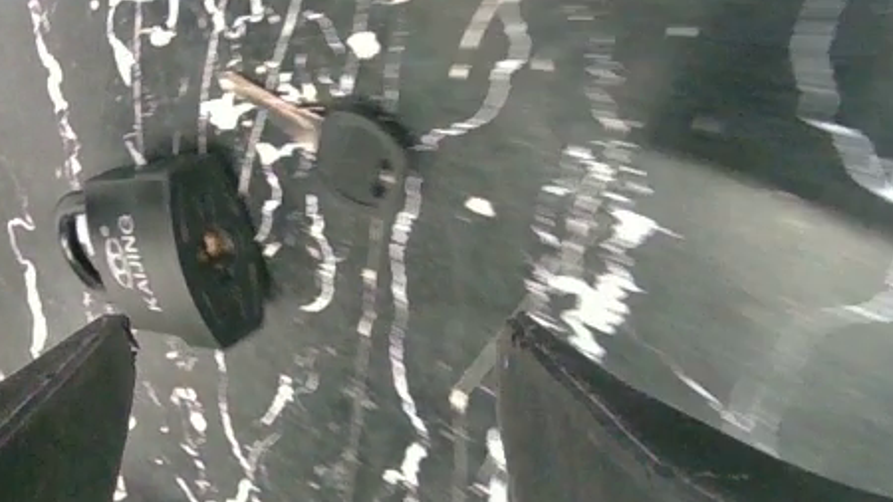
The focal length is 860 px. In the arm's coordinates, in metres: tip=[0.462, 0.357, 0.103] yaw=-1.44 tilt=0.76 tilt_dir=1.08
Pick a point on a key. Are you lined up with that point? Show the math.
Key: at (354, 141)
Going straight down, the gripper lands at: (487, 178)
Error right in the image ≈ -0.035 m
Error up in the image ≈ 0.003 m
Image right, in the arm's axes = (cos(yaw), sin(yaw)) = (cos(-1.44), sin(-1.44)) = (0.130, -0.991)
Image up, in the arm's axes = (-sin(yaw), cos(yaw)) = (0.991, 0.130)
Move = error right * image right + error up * image up = -0.035 * (0.130, -0.991) + 0.003 * (0.991, 0.130) = (-0.002, 0.035) m
Goal = tip + move = (0.462, 0.357) + (-0.002, 0.035) = (0.460, 0.392) m
Distance to move = sqrt((-0.002)^2 + 0.035^2) = 0.035 m
Lined up (within 0.02 m)? 0.035 >= 0.02, so no
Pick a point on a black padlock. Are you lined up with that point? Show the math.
Black padlock: at (155, 223)
Going straight down, the gripper lands at: (487, 178)
Error right in the image ≈ -0.086 m
Error up in the image ≈ -0.027 m
Image right, in the arm's axes = (cos(yaw), sin(yaw)) = (cos(-1.44), sin(-1.44)) = (0.130, -0.991)
Image up, in the arm's axes = (-sin(yaw), cos(yaw)) = (0.991, 0.130)
Move = error right * image right + error up * image up = -0.086 * (0.130, -0.991) + (-0.027) * (0.991, 0.130) = (-0.038, 0.082) m
Goal = tip + move = (0.462, 0.357) + (-0.038, 0.082) = (0.424, 0.439) m
Distance to move = sqrt((-0.038)^2 + 0.082^2) = 0.090 m
Lined up (within 0.02 m)? 0.090 >= 0.02, so no
